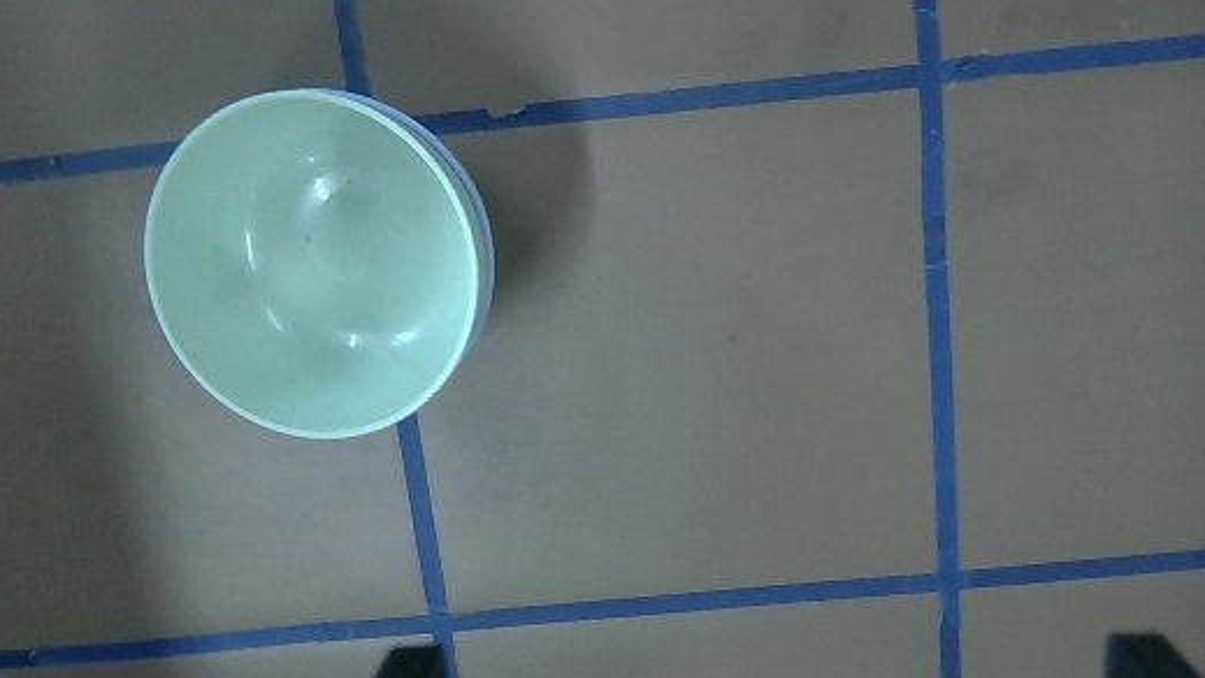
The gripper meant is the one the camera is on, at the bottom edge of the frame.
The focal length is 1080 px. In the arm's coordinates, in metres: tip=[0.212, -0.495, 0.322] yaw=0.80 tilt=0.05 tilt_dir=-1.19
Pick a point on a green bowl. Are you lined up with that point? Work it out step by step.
Green bowl: at (316, 265)
Spot straight below the gripper: (732, 292)
Error right in the image ≈ -0.181 m
Error up in the image ≈ 0.018 m
Image right, in the arm's axes = (cos(yaw), sin(yaw)) = (cos(0.80), sin(0.80)) = (0.697, 0.717)
Image up, in the arm's axes = (-sin(yaw), cos(yaw)) = (-0.717, 0.697)
Move = error right × image right + error up × image up = -0.181 × (0.697, 0.717) + 0.018 × (-0.717, 0.697) = (-0.139, -0.117) m
New position = tip + move = (0.212, -0.495) + (-0.139, -0.117) = (0.073, -0.612) m
Distance to move = √((-0.139)² + (-0.117)²) = 0.182 m
Lined up (within 0.02 m)? 0.182 ≥ 0.02, so no
